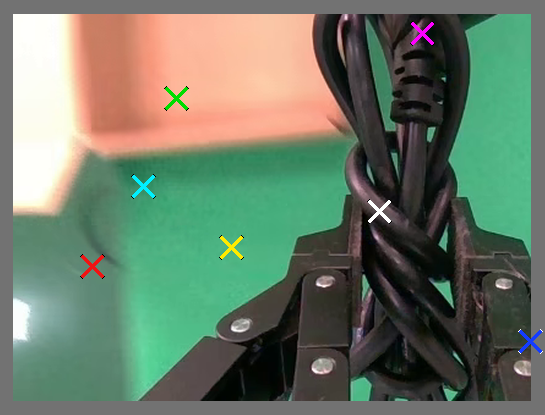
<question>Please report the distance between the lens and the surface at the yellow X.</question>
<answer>The depth is 40.2 cm.</answer>
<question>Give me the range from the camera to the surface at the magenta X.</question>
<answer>Around 13.7 cm.</answer>
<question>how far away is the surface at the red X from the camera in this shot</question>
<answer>About 47.1 cm.</answer>
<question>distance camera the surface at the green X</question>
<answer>It's roughly 41.0 cm from the lens.</answer>
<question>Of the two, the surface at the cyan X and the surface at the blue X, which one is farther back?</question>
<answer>Looks like the surface at the cyan X.</answer>
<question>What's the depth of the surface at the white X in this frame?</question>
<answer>13.9 cm.</answer>
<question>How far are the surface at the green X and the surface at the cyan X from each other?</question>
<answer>Roughly 7.0 cm in a straight line.</answer>
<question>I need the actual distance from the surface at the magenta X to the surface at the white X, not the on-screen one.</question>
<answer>It's about 4.9 cm.</answer>
